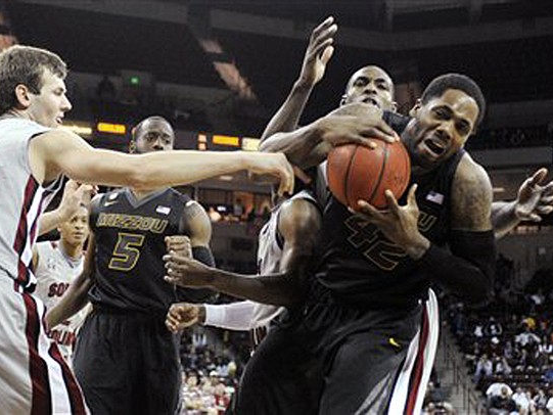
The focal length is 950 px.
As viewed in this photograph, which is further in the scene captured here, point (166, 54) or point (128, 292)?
point (166, 54)

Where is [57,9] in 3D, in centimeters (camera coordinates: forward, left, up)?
(3103, 711, 643)

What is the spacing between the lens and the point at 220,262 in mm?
30581

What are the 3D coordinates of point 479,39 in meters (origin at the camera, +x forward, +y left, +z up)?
(31.72, -6.81, 5.63)

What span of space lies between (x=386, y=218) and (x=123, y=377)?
2.41 meters

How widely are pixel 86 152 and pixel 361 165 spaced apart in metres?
1.08

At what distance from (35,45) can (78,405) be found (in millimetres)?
26669

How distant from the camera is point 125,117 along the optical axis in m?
26.6

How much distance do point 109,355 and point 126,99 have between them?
22970 mm

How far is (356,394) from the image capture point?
13.2ft

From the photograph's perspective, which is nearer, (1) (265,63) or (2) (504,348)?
(2) (504,348)

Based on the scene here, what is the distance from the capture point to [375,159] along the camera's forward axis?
3.79 meters

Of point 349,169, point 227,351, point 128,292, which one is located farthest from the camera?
point 227,351

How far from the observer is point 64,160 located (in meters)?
3.71

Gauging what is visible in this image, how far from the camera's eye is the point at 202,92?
3129 cm

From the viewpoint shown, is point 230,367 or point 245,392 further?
point 230,367

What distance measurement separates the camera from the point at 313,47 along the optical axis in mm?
4689

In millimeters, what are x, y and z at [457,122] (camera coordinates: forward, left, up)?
(4081, -779, 367)

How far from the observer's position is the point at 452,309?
84.2ft

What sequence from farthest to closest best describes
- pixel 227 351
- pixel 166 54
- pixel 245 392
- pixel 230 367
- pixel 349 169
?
pixel 166 54
pixel 227 351
pixel 230 367
pixel 245 392
pixel 349 169

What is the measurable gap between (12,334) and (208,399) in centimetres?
1215

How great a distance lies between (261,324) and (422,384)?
118cm

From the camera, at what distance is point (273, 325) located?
4.73 meters
